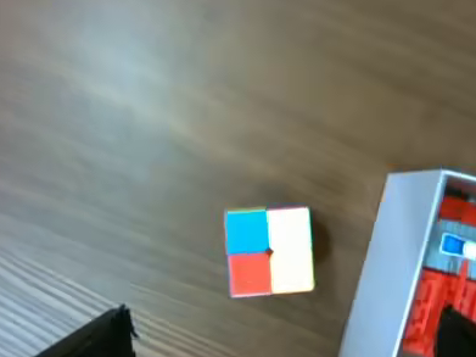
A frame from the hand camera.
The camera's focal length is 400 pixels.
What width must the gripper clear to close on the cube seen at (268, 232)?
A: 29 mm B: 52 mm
B
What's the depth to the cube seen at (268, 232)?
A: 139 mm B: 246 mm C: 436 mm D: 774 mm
B
